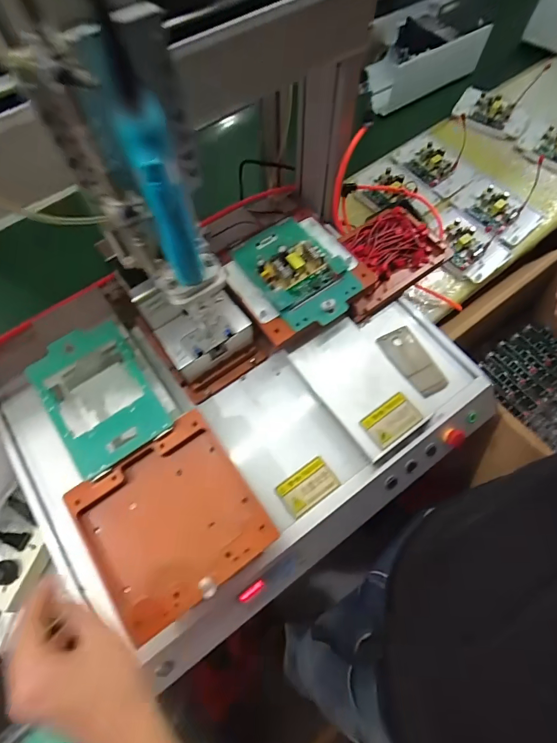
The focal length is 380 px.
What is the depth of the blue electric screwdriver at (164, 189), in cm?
32.6
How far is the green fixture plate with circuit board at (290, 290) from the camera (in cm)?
59.4
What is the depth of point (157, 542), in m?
0.457
